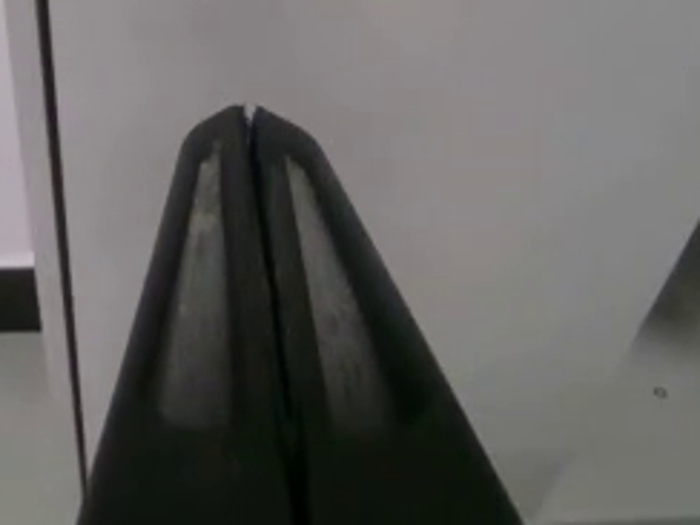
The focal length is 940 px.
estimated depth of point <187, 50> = 241 mm.
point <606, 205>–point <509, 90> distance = 68 mm.
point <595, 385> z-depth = 413 mm.
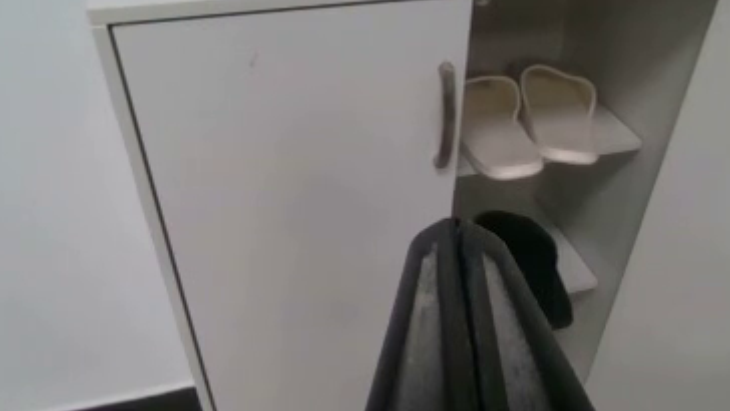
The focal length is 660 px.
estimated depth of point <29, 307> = 807 mm.
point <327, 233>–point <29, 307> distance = 488 mm.
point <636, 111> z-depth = 649 mm.
